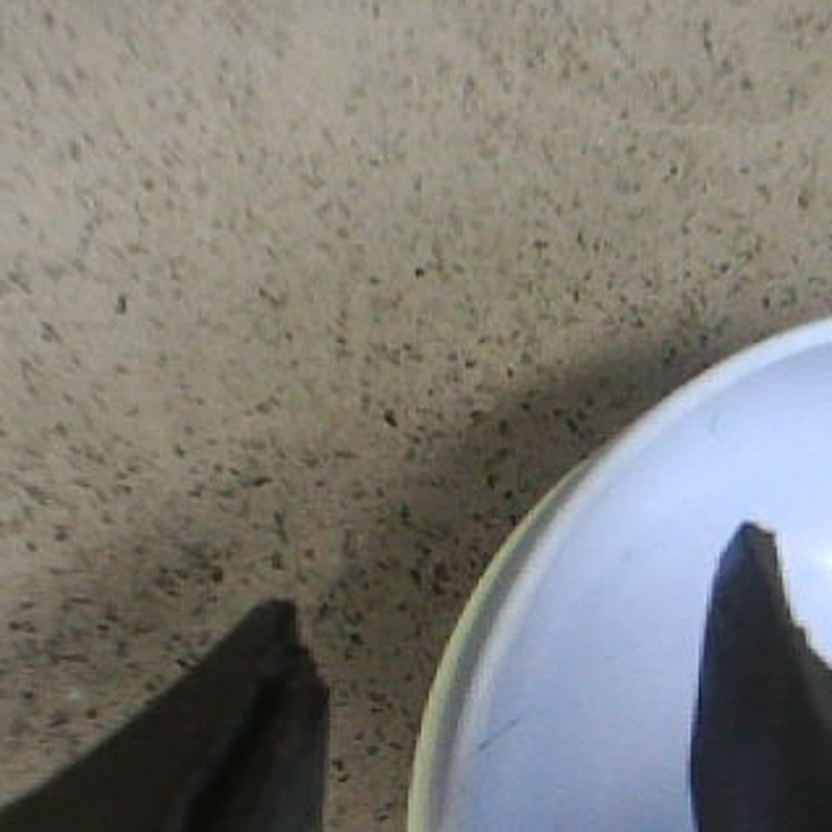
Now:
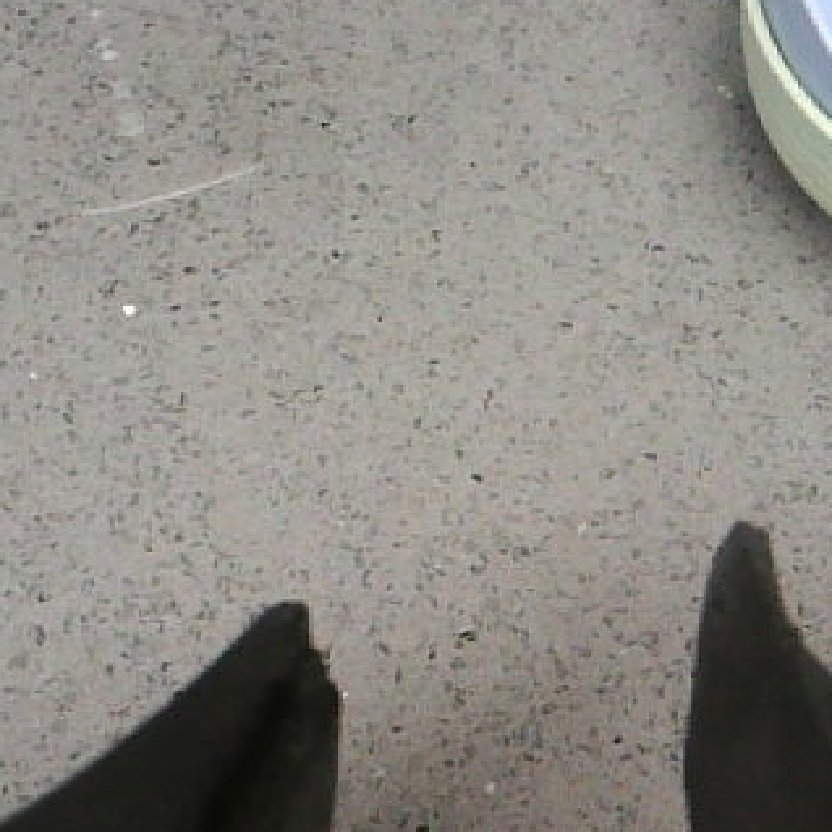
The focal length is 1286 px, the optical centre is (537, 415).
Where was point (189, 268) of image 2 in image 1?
out of view
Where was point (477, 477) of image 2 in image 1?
out of view
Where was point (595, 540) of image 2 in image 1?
out of view
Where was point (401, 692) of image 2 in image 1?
out of view
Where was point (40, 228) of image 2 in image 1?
out of view
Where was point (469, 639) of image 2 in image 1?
out of view
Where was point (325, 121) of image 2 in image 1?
out of view
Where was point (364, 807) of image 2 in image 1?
out of view
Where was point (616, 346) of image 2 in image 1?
out of view
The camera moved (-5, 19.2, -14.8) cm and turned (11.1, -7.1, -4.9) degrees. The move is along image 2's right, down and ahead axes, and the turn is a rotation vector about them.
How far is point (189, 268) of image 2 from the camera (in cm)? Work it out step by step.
Match in image 1: out of view, so can't triangulate
Depth ≈ 31.6 cm
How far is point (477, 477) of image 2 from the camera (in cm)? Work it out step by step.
Match in image 1: out of view, so can't triangulate
Depth ≈ 29.8 cm
